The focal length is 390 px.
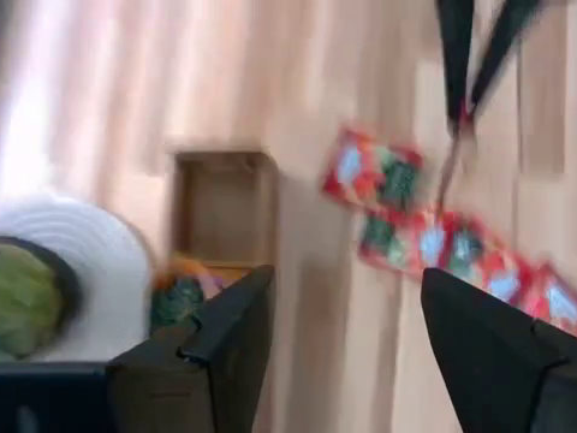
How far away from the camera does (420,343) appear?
30.0 cm

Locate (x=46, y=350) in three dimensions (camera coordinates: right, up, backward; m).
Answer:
(-0.195, -0.108, -0.329)

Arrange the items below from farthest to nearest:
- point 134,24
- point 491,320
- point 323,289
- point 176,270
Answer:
1. point 134,24
2. point 323,289
3. point 176,270
4. point 491,320

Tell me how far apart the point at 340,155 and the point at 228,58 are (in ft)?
0.43

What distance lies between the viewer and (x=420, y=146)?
1.027 feet

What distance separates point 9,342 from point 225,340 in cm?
27.3

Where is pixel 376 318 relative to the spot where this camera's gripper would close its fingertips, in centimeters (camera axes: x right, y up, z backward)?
(5.1, -6.1, -19.8)

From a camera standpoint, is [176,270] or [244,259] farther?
[244,259]

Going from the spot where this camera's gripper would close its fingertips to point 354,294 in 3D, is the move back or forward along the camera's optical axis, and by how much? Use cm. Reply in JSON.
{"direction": "forward", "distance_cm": 20.2}

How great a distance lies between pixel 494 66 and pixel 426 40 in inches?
8.11

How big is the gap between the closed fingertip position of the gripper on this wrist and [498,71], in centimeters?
10.4

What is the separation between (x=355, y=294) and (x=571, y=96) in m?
0.24

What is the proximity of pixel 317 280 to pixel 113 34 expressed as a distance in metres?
0.28

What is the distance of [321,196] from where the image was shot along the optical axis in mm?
321

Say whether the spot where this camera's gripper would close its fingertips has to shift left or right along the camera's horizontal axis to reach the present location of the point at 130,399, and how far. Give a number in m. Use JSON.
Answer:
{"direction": "left", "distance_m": 0.034}

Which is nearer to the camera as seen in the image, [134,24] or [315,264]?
[315,264]

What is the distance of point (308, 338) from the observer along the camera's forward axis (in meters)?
0.31

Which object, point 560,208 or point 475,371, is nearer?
point 475,371

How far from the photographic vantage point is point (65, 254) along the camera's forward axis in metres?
0.33

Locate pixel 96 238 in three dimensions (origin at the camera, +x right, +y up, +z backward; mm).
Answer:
(-157, -18, -334)

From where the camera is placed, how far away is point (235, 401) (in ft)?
0.23

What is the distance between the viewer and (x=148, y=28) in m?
0.35

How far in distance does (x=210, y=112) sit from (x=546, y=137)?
28.1 cm

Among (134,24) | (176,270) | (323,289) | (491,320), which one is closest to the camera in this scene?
(491,320)

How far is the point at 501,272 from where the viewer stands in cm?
29.2

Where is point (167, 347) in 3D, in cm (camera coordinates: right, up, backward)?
(-1.9, -2.0, -6.3)

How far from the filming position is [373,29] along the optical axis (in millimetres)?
329
